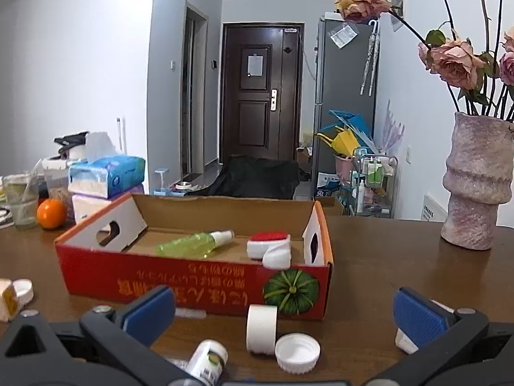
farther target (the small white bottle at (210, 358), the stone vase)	The stone vase
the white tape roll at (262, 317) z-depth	295 millimeters
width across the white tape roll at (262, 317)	27 millimeters
